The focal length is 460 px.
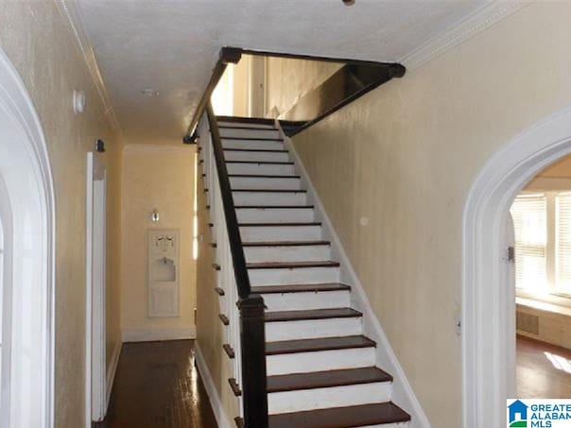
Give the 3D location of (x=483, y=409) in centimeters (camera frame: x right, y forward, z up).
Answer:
(96, 226, -95)

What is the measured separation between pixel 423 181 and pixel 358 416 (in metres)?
1.47

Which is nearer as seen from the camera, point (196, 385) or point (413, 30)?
point (413, 30)

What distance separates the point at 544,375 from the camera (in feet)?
17.2

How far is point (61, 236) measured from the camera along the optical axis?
2078 mm

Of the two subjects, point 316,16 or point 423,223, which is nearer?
point 316,16

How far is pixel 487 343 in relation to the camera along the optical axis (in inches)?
89.4

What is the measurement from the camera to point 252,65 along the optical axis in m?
7.84

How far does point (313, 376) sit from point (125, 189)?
163 inches

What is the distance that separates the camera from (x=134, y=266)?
20.5 feet

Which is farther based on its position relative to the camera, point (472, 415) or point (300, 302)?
point (300, 302)

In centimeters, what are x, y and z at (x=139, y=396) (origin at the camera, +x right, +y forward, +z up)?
(-134, 426, -168)

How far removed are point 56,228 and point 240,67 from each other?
7052 mm

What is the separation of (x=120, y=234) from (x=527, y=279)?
614 centimetres

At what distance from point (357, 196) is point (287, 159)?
65.9 inches

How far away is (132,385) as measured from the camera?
4529 millimetres

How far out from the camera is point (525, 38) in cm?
200

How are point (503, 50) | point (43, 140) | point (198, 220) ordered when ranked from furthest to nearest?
point (198, 220)
point (503, 50)
point (43, 140)

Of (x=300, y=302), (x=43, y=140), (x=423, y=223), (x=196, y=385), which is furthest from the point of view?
(x=196, y=385)

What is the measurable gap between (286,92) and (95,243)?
11.3 ft

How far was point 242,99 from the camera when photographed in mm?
8577

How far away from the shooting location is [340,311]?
11.7ft

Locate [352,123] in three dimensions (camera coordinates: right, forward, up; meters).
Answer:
(0.54, 3.76, 0.73)
